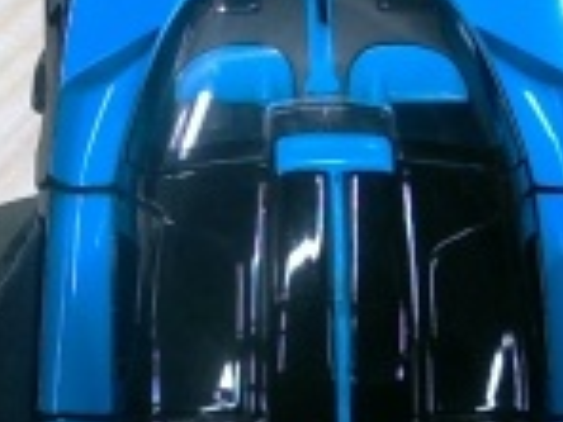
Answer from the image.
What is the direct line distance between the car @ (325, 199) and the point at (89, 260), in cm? 2.5 cm
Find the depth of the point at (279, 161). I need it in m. 0.074 m
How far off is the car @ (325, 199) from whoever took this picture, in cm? 7.3 cm
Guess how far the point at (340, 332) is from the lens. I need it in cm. 7.2 cm
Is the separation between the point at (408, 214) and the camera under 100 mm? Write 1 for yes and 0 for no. 1
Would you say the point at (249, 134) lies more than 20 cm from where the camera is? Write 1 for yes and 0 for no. 0
